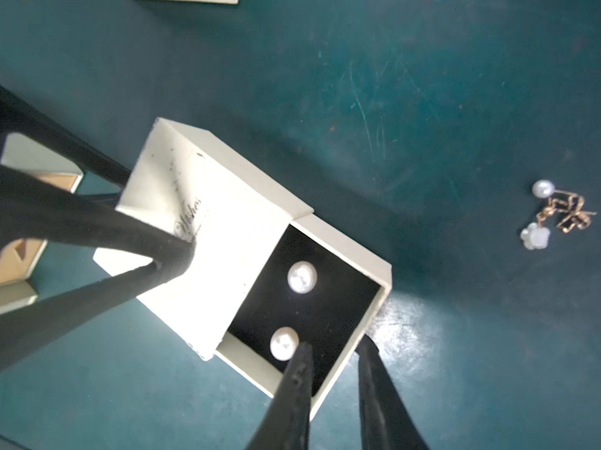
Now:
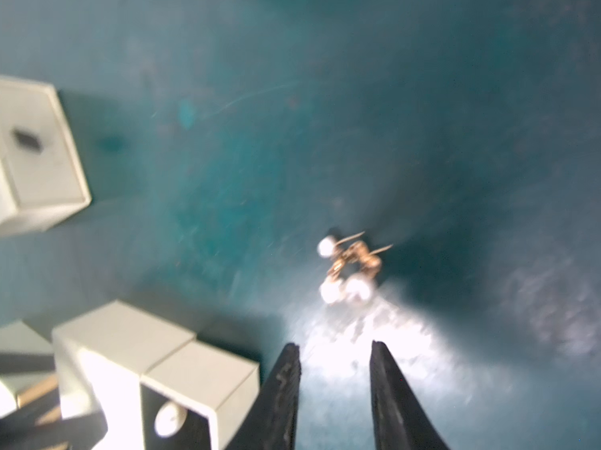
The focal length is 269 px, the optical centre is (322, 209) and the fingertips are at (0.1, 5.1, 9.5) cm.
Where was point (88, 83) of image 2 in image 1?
out of view
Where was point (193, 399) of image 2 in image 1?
[359, 265]
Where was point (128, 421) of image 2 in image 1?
[245, 262]
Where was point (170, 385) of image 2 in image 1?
[326, 241]
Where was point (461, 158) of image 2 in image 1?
out of view
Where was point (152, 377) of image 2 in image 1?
[302, 226]
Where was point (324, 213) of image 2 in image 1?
[549, 158]
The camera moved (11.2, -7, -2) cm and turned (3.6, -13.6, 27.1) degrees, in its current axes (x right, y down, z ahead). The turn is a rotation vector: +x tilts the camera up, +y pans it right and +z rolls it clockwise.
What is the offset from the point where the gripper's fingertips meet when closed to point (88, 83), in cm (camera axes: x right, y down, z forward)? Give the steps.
In image 1: out of view, so can't triangulate
Depth: about 17.8 cm
Right of the camera: about -15.5 cm
Down from the camera: about -7.8 cm
From the fingertips = (right, down, depth) - fingertips = (-15.5, -7.8, 17.8) - (0.1, 5.1, 9.5) = (-15.6, -12.9, 8.3) cm
Would the fingertips close on that exact spot? no
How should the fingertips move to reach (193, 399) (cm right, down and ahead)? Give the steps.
In image 1: (359, 265)
Lens distortion: small
Without the rotation = (359, 265) rotated by (-3.6, 13.6, -27.1) degrees = (454, 246)
Disparity in x = 454 - 193 = 261 px
Pixels from centre = 454 - 322 = 132 px
Depth = (focal length * move right - pixels from centre * move ahead) / disparity = (269 * 11.2 - 132 * (-2)) / 261 = (3012.8 - (-264)) / 261 = 3276.8 / 261 = 12.6 cm
Right of the camera: about -6.0 cm
Down from the camera: about 8.4 cm
From the fingertips = (right, down, depth) - fingertips = (-6.0, 8.4, 12.6) - (0.1, 5.1, 9.5) = (-6.1, 3.3, 3.1) cm
Would the fingertips close on that exact spot? no
